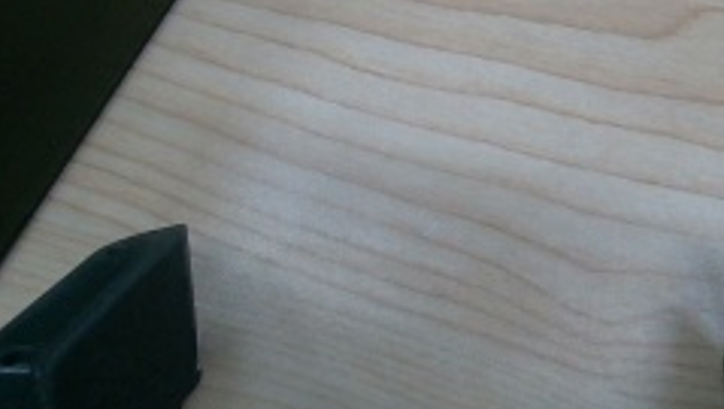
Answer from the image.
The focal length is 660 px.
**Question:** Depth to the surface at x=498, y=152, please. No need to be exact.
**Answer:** 12 cm.

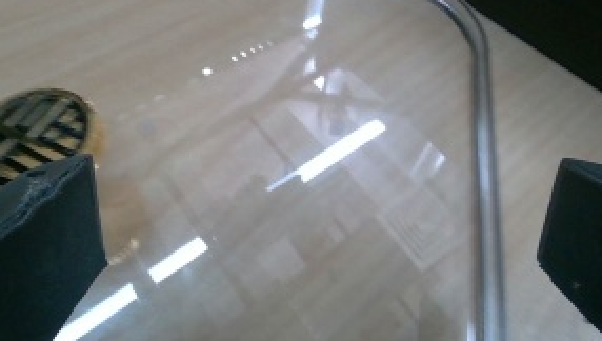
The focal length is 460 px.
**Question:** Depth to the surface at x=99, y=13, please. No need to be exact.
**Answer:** 18 cm.

